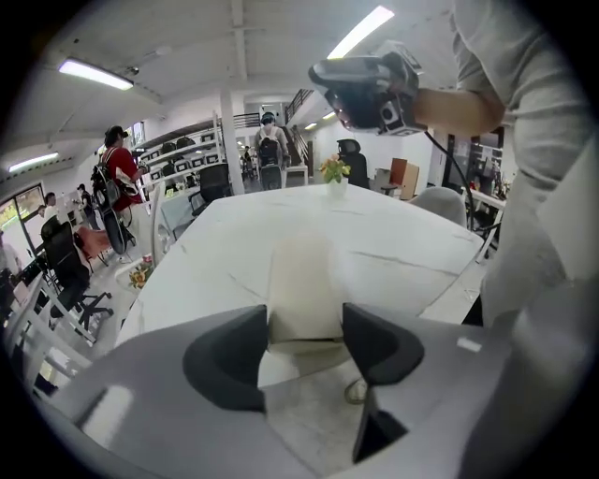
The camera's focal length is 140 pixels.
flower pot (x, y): (x=334, y=172)
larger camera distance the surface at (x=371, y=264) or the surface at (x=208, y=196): the surface at (x=208, y=196)
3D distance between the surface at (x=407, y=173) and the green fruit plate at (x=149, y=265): no green fruit plate in this image
